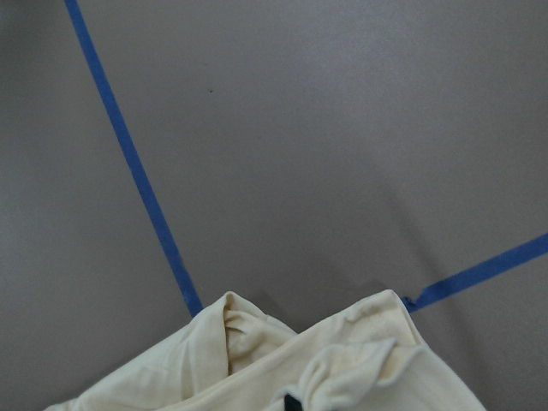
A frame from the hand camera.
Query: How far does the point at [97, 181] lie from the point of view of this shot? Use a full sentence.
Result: From the viewpoint of this photo, the point at [97, 181] is 29.5 centimeters away.
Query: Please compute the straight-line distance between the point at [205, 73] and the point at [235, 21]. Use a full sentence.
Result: Measured point to point, the point at [205, 73] and the point at [235, 21] are 4.3 centimeters apart.
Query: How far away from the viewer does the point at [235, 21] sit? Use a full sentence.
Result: As far as I can tell, the point at [235, 21] is 28.7 centimeters from the camera.
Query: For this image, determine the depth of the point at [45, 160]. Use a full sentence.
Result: Relative to the camera, the point at [45, 160] sits at a depth of 30.6 centimeters.
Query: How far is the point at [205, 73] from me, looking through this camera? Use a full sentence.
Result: Along the camera's viewing axis, the point at [205, 73] is 28.7 centimeters out.
